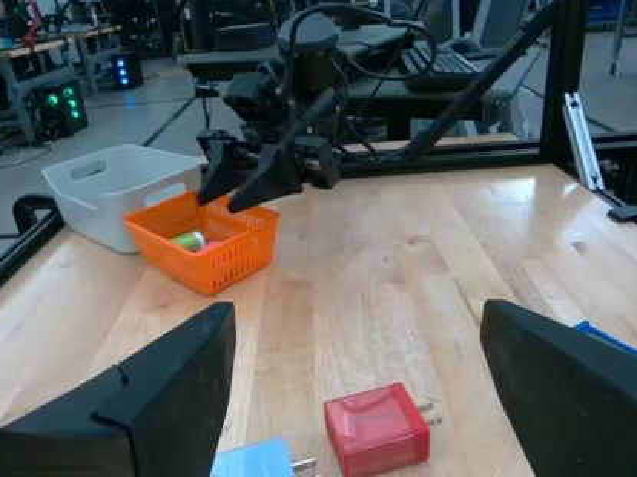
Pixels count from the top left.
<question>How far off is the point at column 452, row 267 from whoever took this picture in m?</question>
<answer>0.511 m or so.</answer>
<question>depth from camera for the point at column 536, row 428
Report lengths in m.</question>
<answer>0.086 m from the camera.</answer>
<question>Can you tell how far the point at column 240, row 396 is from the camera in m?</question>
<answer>Maybe 0.370 m.</answer>
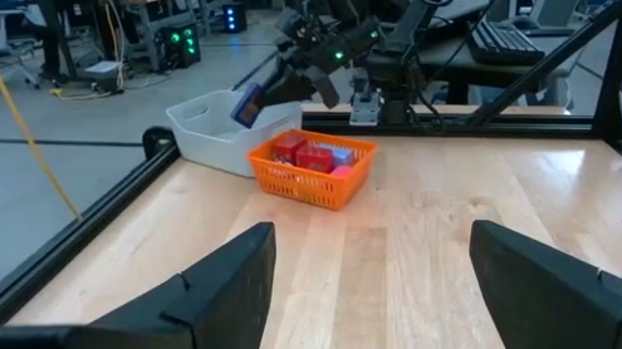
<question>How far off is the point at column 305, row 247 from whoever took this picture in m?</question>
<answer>0.462 m or so.</answer>
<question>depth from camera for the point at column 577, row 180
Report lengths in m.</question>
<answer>0.552 m from the camera.</answer>
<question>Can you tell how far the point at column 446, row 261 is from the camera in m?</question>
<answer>Maybe 0.424 m.</answer>
